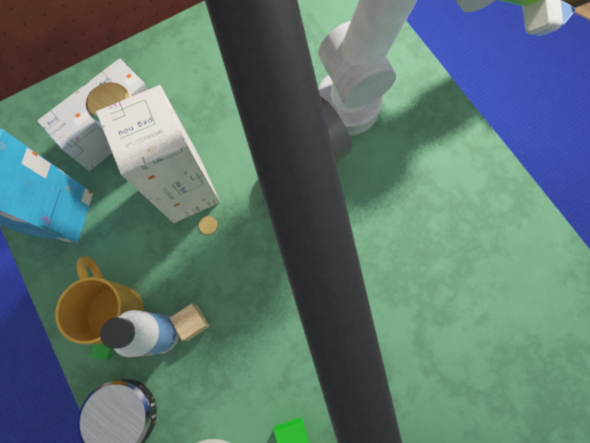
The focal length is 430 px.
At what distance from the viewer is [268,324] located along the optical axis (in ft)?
1.863

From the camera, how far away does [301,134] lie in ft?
0.974

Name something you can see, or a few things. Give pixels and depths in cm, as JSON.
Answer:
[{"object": "block", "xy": [189, 322], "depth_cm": 53.7}, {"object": "box", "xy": [157, 154], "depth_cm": 42.8}, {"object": "bottle", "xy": [139, 333], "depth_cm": 44.7}, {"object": "mug", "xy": [92, 304], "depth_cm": 57.2}]

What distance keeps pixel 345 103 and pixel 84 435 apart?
506 mm

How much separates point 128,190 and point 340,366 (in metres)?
0.414

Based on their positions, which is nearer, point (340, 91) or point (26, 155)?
point (26, 155)

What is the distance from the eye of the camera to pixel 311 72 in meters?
0.300

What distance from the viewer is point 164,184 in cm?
48.5

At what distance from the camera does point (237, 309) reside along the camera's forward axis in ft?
1.881

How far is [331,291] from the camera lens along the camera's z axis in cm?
33.5

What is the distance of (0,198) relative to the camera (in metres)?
0.440

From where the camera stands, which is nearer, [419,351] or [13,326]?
[419,351]

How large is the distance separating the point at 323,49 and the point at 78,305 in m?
0.446

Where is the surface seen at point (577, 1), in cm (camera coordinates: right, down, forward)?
(38.1, -29.7, 57.9)

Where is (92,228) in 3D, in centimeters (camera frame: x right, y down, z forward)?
(-28.4, 1.0, 60.4)

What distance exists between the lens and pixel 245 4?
269mm

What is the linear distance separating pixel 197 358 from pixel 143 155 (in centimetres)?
27.6

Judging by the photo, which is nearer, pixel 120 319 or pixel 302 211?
pixel 302 211
